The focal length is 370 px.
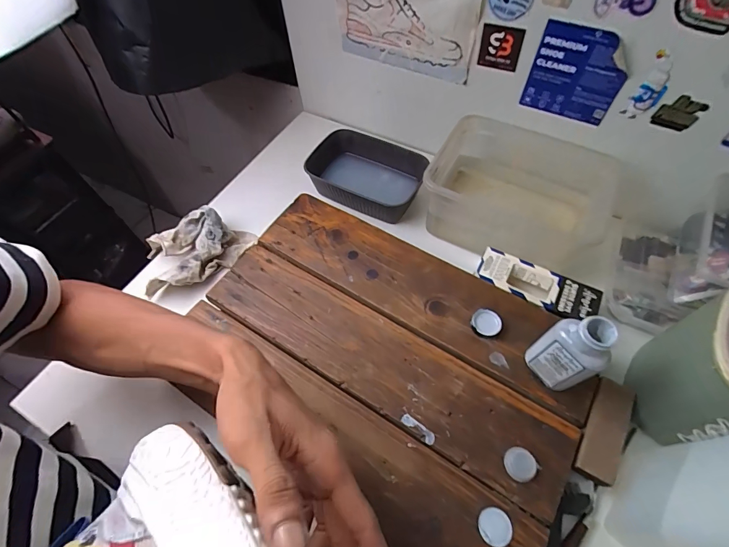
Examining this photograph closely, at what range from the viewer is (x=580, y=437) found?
0.35 meters

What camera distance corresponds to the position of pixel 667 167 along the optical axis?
17.31 inches

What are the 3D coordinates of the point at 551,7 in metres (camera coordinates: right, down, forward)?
(0.194, -0.278, 0.383)

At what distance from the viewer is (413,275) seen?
44.0cm

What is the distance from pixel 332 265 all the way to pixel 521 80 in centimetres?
32.7

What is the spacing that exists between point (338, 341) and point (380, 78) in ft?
1.36

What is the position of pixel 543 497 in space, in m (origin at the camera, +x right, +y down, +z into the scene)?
(0.156, 0.197, 0.322)

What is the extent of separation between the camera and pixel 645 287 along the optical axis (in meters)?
0.46

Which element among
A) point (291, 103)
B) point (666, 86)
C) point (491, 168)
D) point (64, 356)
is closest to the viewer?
point (64, 356)

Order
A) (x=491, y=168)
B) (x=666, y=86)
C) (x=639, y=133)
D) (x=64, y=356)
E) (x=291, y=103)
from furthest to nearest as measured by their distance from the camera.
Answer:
(x=291, y=103) > (x=491, y=168) > (x=639, y=133) > (x=666, y=86) > (x=64, y=356)

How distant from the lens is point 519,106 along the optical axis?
48.0 cm

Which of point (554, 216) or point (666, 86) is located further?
point (554, 216)

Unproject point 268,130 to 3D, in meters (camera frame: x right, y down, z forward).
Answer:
(-0.230, -0.344, 0.884)

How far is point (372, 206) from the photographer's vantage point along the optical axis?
1.717 feet

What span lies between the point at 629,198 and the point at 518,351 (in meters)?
0.28

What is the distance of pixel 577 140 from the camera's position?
471mm

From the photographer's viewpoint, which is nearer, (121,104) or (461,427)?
(461,427)

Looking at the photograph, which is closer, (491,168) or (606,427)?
(606,427)

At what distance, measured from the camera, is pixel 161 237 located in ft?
1.57

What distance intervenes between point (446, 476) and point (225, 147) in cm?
95.7

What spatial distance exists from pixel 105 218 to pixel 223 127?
55.9cm

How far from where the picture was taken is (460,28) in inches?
17.35

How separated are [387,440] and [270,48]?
2.045 ft
